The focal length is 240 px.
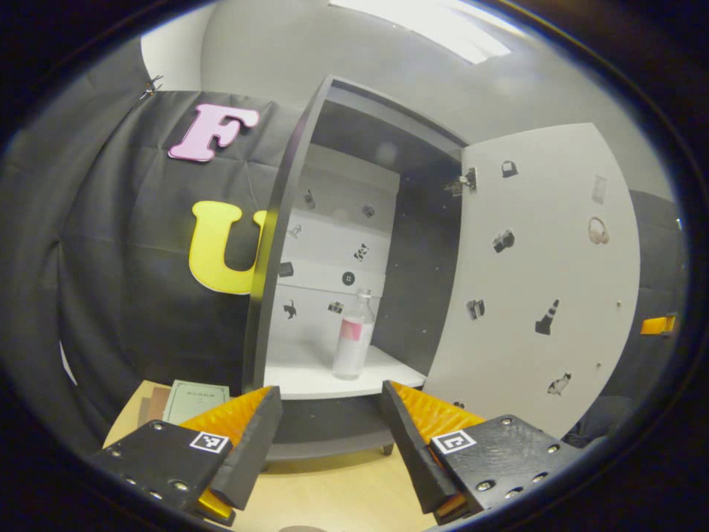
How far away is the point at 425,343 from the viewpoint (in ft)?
1.61

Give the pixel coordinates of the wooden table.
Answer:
(333, 495)

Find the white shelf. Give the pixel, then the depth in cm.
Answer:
(303, 377), 39.4 cm

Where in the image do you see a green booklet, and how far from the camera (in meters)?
(196,400), 0.423 meters

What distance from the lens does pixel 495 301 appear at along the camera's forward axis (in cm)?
35.5

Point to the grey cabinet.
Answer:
[285,244]

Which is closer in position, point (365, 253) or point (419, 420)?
point (419, 420)

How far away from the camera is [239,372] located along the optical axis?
65.9cm

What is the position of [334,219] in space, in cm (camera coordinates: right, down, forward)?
(-5.2, -14.3, 63.0)

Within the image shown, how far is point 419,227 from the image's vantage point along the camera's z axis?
23.69 inches

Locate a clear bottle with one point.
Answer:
[353,336]

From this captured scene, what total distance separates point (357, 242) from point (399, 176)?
0.31 m

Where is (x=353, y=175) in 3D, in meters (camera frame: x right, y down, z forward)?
(0.002, -0.306, 0.656)

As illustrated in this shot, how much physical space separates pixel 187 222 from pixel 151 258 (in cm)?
18.2

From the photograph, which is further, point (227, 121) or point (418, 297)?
point (227, 121)

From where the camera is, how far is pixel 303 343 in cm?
58.8

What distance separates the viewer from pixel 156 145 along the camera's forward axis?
1.698 feet

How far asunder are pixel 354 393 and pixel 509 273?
0.37 metres

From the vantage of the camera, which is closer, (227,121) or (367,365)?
(367,365)

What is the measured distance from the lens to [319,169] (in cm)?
60.9

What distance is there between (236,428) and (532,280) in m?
0.41

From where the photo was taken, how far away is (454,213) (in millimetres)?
489
